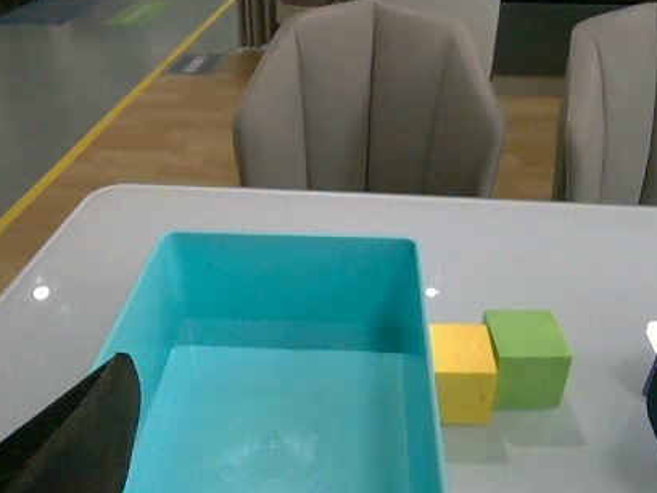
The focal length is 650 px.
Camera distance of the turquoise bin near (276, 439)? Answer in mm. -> approx. 532 millimeters
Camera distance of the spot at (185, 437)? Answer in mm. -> approx. 534 millimeters
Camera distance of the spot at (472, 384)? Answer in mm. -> approx. 512 millimeters
